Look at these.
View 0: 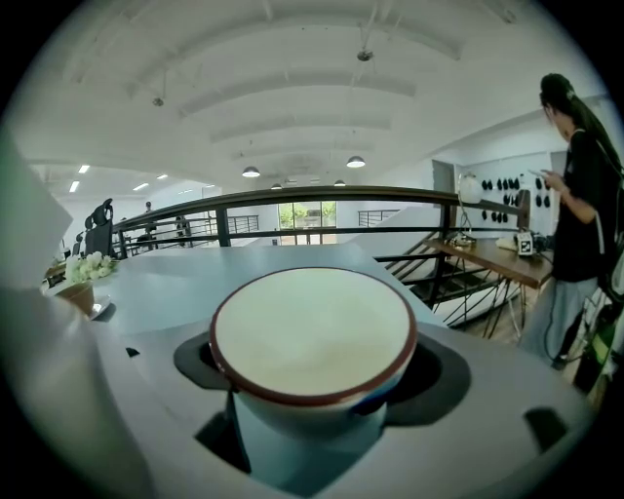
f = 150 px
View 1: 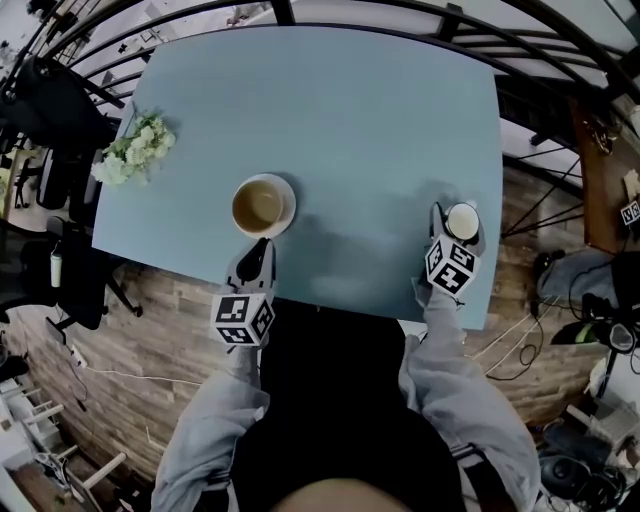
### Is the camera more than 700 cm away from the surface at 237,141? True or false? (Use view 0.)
false

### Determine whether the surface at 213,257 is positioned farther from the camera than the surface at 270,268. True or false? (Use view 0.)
true

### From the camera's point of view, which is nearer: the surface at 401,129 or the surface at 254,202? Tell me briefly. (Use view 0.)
the surface at 254,202

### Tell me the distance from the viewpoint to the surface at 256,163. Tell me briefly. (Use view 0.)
Around 494 cm.

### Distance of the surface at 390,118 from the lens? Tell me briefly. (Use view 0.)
It's roughly 293 cm from the lens.

